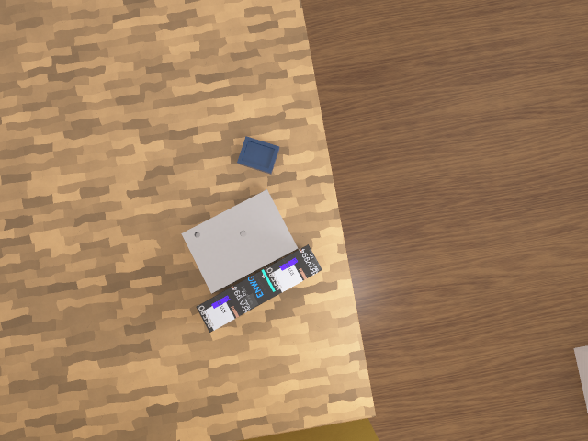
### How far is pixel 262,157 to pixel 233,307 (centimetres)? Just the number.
36.7

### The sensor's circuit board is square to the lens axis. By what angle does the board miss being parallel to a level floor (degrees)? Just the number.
6

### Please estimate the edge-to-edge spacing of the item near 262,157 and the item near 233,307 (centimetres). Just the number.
18.4

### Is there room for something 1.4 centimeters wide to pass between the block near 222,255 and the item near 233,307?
no

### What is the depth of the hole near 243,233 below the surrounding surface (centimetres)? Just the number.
1.1

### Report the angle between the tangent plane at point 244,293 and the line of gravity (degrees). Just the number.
90

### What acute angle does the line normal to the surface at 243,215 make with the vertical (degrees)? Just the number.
0

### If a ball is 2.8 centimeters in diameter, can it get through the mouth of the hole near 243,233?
no

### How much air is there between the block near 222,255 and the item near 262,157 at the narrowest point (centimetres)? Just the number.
3.9

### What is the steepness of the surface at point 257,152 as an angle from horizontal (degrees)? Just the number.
0

